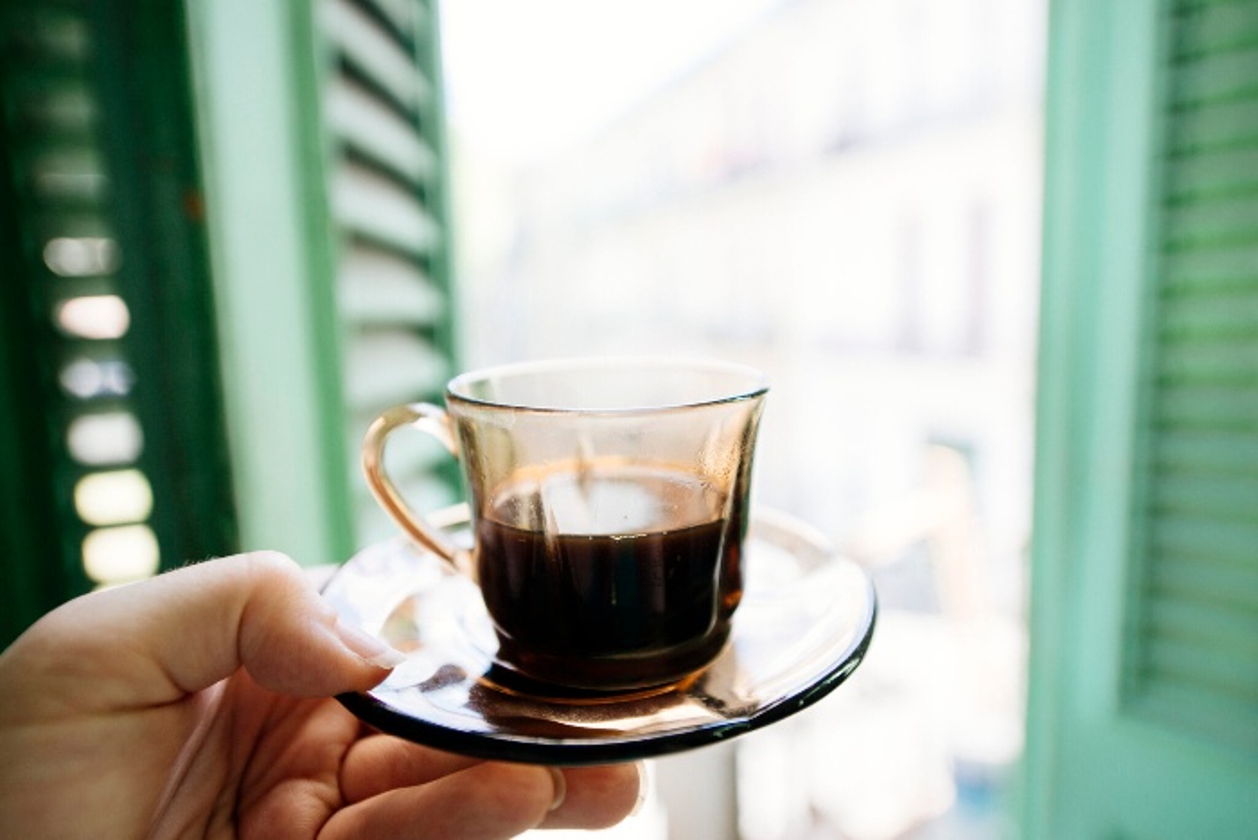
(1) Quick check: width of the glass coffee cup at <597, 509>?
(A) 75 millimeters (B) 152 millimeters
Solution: (A)
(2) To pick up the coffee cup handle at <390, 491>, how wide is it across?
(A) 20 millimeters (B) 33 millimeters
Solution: (A)
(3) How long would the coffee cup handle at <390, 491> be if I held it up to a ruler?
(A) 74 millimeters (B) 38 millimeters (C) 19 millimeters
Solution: (B)
